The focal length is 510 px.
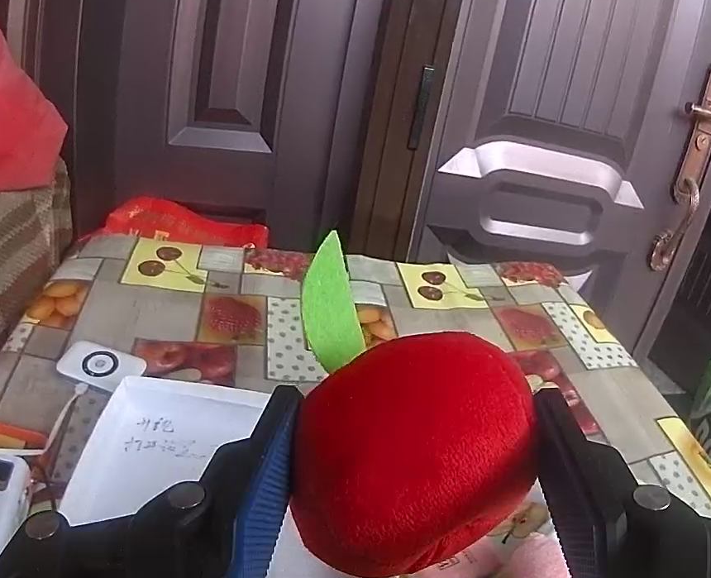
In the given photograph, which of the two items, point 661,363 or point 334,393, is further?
point 661,363

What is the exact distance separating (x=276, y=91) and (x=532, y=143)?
0.53 meters

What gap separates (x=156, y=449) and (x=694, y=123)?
47.33 inches

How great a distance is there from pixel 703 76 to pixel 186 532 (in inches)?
49.72

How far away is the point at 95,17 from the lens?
696 millimetres

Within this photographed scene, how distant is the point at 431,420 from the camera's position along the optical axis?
0.10 metres

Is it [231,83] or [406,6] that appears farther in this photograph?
[231,83]

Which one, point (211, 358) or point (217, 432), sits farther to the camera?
point (211, 358)

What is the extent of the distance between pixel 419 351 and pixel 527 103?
37.98 inches

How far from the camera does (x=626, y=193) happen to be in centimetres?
103.8

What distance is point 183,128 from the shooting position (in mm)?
924

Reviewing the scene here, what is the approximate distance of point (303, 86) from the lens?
2.913 ft

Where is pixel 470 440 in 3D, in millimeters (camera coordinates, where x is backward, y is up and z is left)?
(-94, -30, -22)

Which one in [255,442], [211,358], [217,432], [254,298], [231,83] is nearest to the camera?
[255,442]

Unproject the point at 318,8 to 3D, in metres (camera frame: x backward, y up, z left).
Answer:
(-0.814, 0.500, 0.077)

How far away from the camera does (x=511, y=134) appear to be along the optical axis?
0.97 meters

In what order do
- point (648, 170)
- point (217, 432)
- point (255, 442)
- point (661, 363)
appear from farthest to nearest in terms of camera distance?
point (661, 363), point (648, 170), point (217, 432), point (255, 442)

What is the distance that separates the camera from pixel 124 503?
1.220ft

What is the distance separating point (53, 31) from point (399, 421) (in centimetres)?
86.8

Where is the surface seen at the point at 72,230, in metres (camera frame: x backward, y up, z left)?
(-0.789, 0.098, 0.499)

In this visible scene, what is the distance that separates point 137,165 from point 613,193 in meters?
1.03

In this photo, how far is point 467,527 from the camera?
0.10 m

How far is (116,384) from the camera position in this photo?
476 mm
